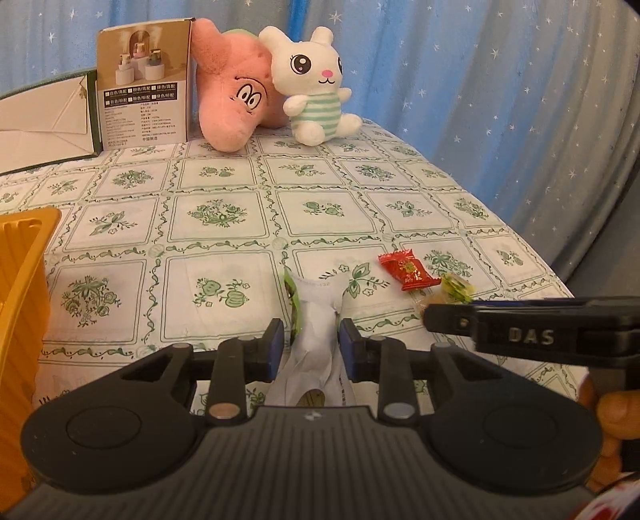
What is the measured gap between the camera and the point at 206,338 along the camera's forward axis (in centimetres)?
16.9

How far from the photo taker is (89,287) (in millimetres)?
176

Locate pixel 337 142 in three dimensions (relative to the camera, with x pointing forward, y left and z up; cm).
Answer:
(45.3, -4.1, 17.6)

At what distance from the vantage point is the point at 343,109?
23.53 inches

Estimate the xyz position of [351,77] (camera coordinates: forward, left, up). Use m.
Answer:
(0.554, -0.083, 0.372)

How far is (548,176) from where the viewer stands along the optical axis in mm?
750

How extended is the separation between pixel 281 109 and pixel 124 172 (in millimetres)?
251

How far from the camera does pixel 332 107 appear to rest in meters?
0.395

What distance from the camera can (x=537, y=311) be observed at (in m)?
0.109

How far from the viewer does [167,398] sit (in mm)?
60

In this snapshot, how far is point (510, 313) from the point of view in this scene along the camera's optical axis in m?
0.122

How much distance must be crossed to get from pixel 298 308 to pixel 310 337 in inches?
0.94

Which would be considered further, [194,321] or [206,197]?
[206,197]

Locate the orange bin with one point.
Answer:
(24, 280)

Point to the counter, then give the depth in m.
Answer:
[224,224], 0.250 m

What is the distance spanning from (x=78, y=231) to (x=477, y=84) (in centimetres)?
83.7

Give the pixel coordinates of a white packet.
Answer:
(318, 340)

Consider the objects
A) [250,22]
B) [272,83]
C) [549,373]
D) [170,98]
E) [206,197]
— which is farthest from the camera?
[250,22]

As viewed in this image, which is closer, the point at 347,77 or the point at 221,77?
the point at 221,77

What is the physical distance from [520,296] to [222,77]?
1.484 ft
